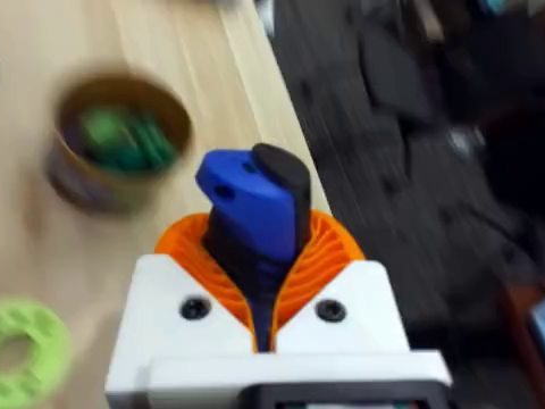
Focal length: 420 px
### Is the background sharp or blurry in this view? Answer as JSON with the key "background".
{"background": "blurry"}

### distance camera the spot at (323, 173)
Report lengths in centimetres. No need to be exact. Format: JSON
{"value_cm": 193}

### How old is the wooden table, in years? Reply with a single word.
Unknown

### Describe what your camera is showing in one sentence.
My gripper's orange fingers hold a blue and black object near the edge of a light wooden table, with a brown container of green items and a bright green ring-shaped object on the left and a dark floor on the right.

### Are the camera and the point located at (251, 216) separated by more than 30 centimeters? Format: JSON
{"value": false}

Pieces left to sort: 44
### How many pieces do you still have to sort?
I have 44 pieces left to sort.

